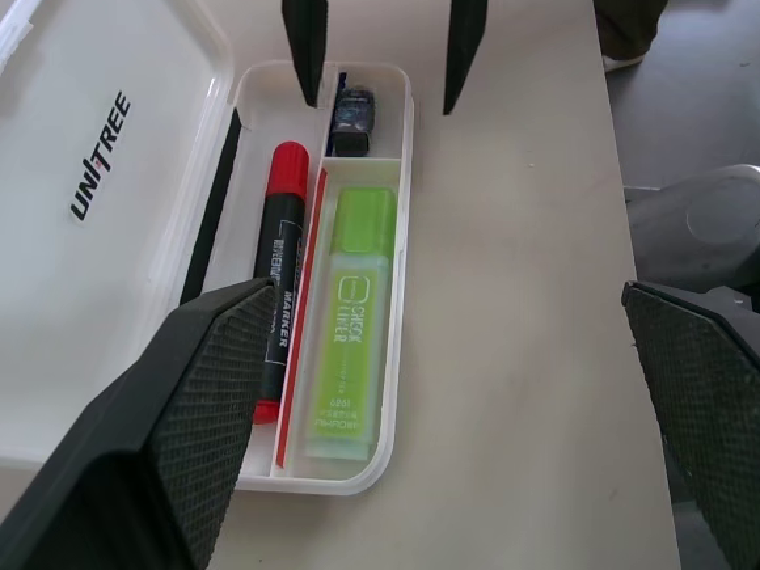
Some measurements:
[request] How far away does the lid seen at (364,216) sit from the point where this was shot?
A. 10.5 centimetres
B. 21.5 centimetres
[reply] B.
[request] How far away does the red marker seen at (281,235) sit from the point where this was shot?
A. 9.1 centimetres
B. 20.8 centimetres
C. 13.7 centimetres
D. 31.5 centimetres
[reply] B.
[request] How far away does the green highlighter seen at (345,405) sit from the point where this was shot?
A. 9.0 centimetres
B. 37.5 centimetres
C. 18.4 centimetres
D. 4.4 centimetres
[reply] C.
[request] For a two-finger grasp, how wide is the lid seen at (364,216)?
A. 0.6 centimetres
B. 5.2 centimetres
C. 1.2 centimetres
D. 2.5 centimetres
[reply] D.
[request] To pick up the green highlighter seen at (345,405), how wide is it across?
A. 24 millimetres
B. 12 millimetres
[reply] A.
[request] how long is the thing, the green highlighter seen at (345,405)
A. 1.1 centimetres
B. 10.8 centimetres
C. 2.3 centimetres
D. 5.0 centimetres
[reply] B.
